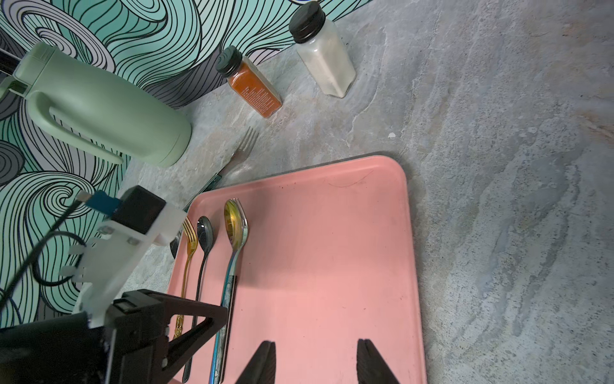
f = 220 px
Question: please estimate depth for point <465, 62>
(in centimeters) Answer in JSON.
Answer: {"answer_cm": 23.2}

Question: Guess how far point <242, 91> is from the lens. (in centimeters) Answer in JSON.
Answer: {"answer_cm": 33.3}

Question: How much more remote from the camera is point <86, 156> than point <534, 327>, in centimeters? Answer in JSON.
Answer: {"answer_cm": 46.7}

